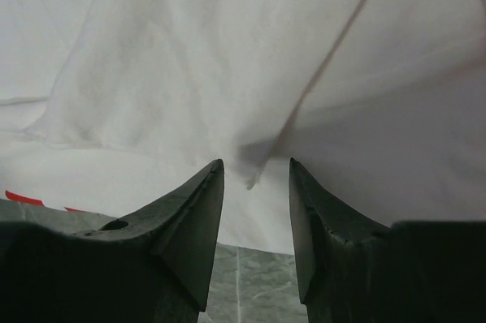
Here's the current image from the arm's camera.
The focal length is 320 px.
To bring the tool in line with the white cloth at (358, 57), nudge it right.
Projected onto the approach axis, the distance from the fingertips to the white cloth at (358, 57) comes to 18 millimetres.
